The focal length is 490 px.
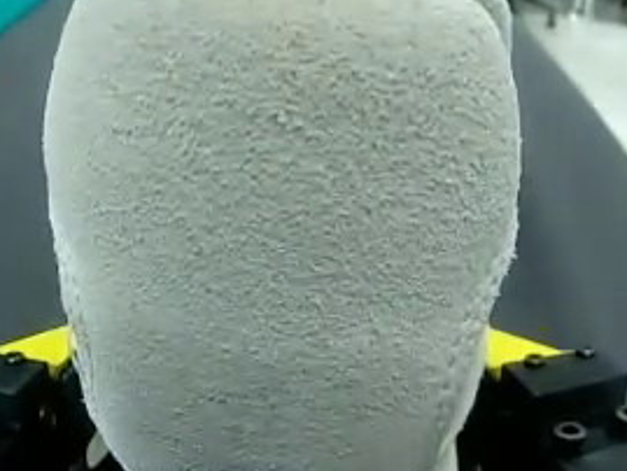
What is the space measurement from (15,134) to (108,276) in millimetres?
199

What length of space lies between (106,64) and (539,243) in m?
0.164

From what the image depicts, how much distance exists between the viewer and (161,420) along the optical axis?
0.223 feet

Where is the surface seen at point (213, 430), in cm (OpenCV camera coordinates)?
(-1.4, 2.9, 6.8)

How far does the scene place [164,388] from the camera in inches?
2.60

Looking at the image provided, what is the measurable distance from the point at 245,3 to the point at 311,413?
55 mm

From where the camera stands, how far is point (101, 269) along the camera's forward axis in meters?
0.061

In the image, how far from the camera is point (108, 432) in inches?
2.81

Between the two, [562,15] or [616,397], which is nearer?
[616,397]

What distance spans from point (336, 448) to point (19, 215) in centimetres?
16.1

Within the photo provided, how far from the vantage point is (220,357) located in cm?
6.4

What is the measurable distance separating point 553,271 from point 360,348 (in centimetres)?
12.6

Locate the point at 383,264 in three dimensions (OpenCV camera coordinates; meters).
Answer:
(0.009, 0.004, 0.061)

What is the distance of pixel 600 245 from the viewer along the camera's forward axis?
170 mm

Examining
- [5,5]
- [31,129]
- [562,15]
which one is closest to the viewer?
[31,129]

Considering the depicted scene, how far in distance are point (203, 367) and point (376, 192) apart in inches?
1.29

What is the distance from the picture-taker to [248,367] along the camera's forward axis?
0.065 metres

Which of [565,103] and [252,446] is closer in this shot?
[252,446]

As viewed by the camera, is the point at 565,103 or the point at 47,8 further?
the point at 47,8

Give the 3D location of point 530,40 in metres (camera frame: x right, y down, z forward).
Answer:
(0.155, -0.129, 0.302)

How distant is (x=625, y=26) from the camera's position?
2.313 metres

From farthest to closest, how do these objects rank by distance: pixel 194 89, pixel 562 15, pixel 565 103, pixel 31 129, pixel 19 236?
pixel 562 15 → pixel 565 103 → pixel 31 129 → pixel 19 236 → pixel 194 89

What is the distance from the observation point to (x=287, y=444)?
69 millimetres
